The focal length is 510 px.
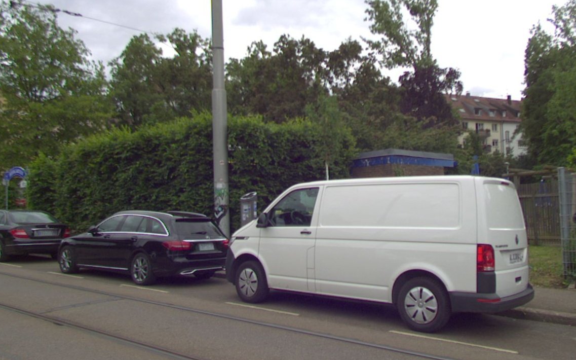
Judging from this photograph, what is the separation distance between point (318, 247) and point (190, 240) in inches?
133

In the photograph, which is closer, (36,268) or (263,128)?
(36,268)

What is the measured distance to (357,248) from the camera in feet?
22.1

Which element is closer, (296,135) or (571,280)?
(571,280)

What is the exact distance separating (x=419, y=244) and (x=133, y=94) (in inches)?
1788

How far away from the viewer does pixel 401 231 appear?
6.35 meters

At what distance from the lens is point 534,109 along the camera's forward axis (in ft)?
201

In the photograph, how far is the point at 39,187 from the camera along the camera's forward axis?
70.5ft

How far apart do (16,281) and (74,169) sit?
11.3 meters

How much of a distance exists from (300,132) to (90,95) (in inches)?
619

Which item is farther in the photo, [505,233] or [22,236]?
[22,236]

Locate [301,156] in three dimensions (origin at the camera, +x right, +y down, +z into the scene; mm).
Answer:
(434, -718, 15941)

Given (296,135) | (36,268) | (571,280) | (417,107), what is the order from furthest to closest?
1. (417,107)
2. (296,135)
3. (36,268)
4. (571,280)

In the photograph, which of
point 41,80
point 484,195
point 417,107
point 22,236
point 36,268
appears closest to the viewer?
point 484,195

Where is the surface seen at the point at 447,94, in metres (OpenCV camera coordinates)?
(15.98, -8.35, 50.40)

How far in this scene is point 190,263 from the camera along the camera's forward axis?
966 cm

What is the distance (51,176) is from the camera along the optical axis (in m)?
21.5

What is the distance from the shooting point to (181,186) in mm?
15605

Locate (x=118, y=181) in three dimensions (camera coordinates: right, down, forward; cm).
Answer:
(-578, 5, 1751)

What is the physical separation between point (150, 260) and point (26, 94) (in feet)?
72.8

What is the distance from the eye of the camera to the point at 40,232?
1393 cm

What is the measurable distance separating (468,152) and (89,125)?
20.8 meters

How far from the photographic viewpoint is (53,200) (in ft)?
66.3
